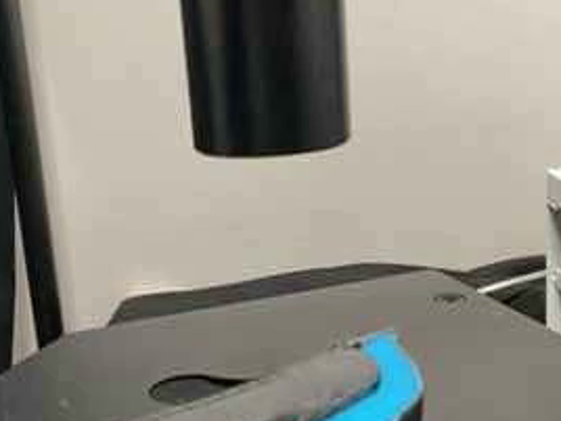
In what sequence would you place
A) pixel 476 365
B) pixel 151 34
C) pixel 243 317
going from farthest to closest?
pixel 151 34 > pixel 243 317 > pixel 476 365

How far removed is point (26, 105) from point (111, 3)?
13.1 centimetres

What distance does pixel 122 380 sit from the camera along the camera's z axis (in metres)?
0.30

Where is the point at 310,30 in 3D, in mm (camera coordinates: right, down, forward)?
(8, -45, 239)

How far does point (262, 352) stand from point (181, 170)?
660mm

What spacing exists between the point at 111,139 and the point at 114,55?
8.4 centimetres

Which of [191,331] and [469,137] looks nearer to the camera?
[191,331]

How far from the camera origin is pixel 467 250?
1.00 meters

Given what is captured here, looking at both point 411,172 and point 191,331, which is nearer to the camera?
point 191,331

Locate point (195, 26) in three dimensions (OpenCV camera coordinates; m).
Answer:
(-0.022, -0.047, 0.244)

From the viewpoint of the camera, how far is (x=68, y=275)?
983 millimetres

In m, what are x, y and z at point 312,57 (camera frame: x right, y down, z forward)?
(0.008, -0.039, 0.241)

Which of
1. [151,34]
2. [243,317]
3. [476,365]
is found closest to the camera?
[476,365]

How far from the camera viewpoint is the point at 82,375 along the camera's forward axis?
311 mm

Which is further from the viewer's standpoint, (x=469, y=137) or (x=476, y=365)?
(x=469, y=137)

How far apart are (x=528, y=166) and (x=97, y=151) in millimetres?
446

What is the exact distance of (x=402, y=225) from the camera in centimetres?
99.4

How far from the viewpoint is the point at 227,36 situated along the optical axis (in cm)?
23.8

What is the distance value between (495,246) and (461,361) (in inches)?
28.53

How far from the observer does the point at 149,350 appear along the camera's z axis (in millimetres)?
329

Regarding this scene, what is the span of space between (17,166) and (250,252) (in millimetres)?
252

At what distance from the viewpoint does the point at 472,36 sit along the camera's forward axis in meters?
0.96

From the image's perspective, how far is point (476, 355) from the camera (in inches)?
11.97
